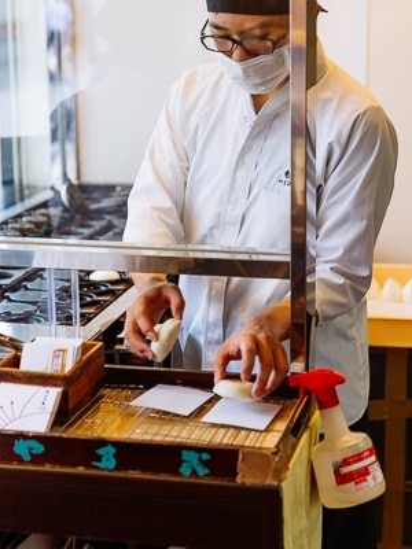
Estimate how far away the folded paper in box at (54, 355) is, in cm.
162.0
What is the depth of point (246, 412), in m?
1.585
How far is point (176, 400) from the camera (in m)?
1.646
